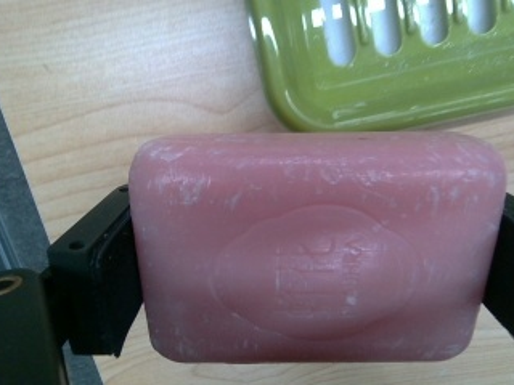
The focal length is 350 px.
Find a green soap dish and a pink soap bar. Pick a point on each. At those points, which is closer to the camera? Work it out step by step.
Green soap dish: pixel (378, 64), depth ≈ 13.2 cm
Pink soap bar: pixel (317, 236), depth ≈ 7.1 cm
Comparison: 7.1 < 13.2
Closer to the camera: pink soap bar
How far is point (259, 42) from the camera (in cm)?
10.6
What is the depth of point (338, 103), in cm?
13.1
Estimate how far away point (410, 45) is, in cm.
13.0
